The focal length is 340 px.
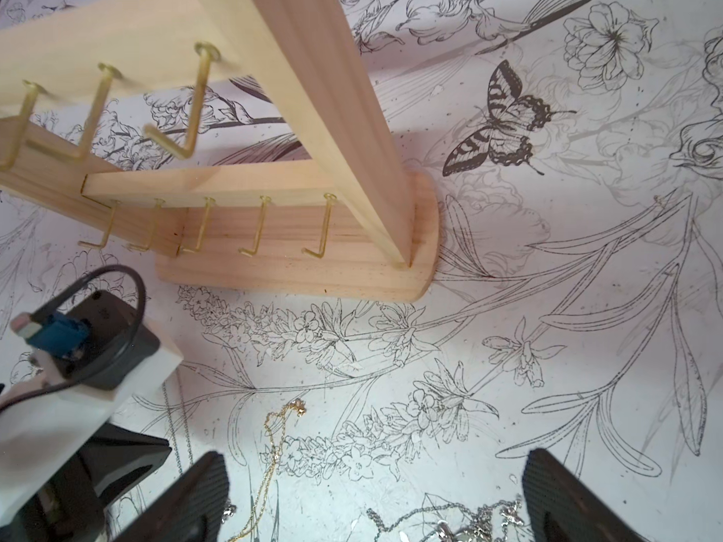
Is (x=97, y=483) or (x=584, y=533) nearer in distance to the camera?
(x=584, y=533)

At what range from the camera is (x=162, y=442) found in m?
0.248

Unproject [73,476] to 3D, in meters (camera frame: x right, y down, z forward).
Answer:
(-0.142, 0.095, 0.172)

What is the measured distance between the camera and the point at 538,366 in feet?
0.668

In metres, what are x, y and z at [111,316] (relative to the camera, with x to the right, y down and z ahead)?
(-0.114, 0.020, 0.160)

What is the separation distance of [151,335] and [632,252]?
10.68 inches

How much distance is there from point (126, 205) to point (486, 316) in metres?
0.264

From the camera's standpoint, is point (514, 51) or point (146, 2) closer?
point (146, 2)

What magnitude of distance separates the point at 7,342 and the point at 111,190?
297 mm

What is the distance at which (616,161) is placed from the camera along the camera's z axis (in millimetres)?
212

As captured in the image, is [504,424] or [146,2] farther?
[504,424]

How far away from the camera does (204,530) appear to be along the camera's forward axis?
0.086 m

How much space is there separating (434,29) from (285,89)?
242mm

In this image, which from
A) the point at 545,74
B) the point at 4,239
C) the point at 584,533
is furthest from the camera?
the point at 4,239

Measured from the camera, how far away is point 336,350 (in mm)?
250

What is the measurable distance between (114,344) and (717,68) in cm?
36.3

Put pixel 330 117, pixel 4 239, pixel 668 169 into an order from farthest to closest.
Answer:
1. pixel 4 239
2. pixel 668 169
3. pixel 330 117

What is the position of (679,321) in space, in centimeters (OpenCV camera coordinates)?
(17.8, 2.7, 18.4)

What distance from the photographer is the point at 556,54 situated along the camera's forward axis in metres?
0.239

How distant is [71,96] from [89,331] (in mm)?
96

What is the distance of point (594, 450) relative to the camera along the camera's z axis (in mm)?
186

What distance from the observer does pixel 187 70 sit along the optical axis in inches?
5.00

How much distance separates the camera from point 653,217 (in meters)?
0.199
